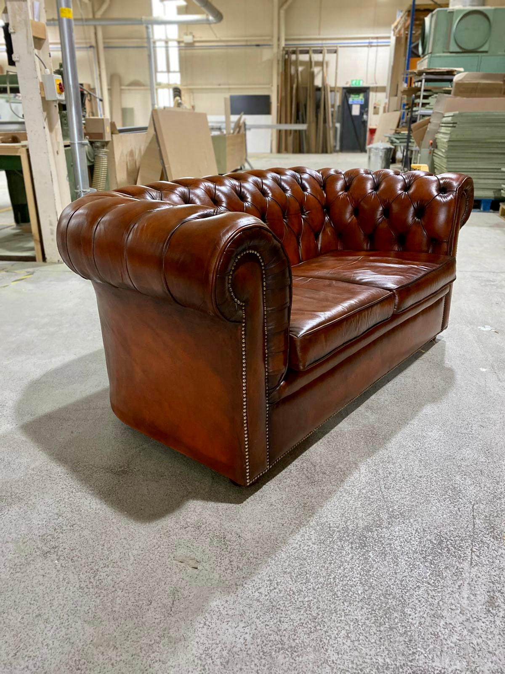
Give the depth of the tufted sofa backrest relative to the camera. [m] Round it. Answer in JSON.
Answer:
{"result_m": 3.5}
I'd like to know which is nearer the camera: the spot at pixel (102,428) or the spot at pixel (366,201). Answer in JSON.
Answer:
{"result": "spot at pixel (102,428)"}
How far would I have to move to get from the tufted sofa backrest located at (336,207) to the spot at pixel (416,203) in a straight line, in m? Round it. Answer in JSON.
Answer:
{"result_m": 0.4}
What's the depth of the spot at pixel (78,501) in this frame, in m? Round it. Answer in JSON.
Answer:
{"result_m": 2.4}
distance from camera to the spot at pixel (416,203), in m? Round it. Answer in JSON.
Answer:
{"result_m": 3.3}
